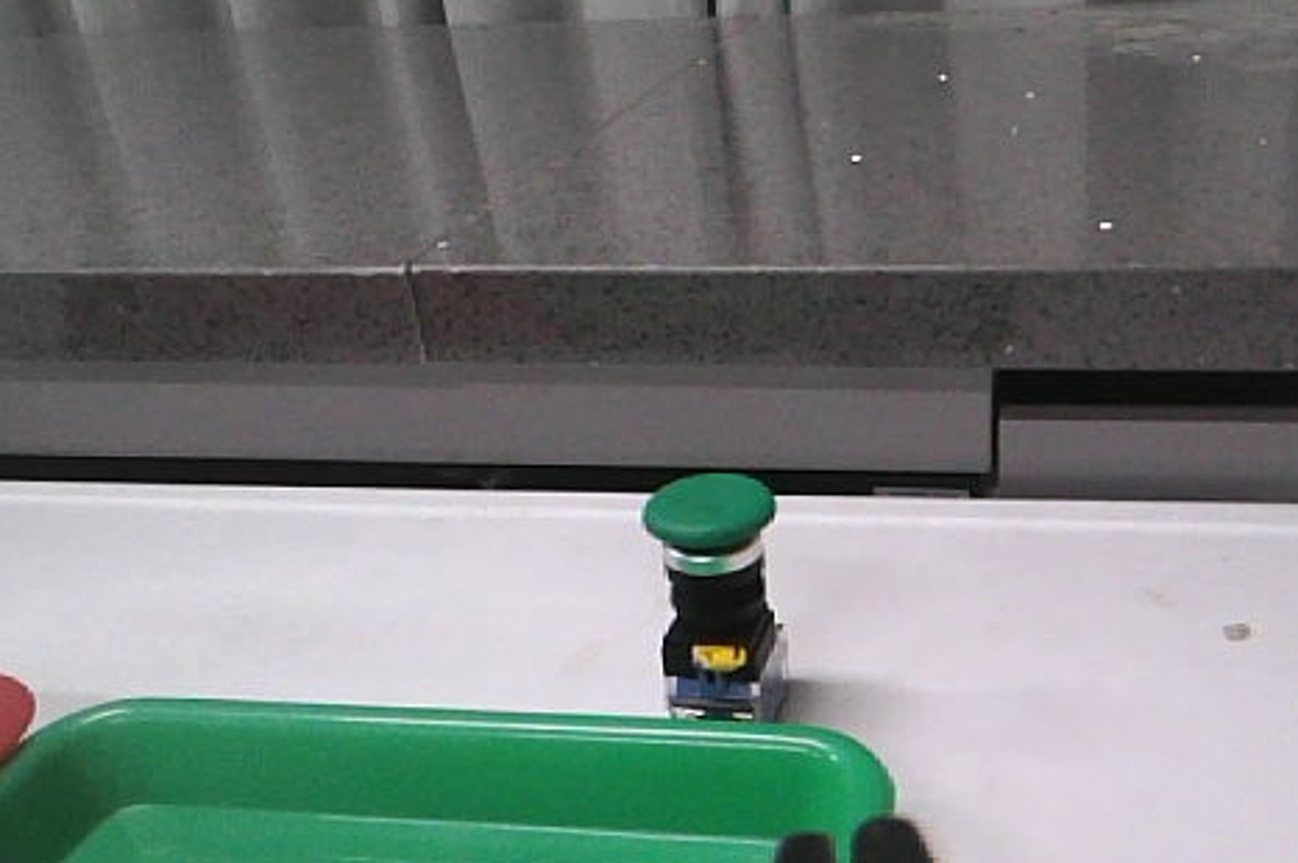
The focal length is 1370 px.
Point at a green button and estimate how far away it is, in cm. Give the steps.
Position in the image: (706, 513)
Edges: (644, 513), (772, 513)
Size in the image = 772 - 644 = 128 px
True size ≈ 3.6 cm
Distance from the camera = focal length * true size / size in the image = 1370 * 3.6 / 128 = 38.5 cm
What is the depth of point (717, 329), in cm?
52.1
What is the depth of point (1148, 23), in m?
0.911
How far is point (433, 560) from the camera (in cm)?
53.2
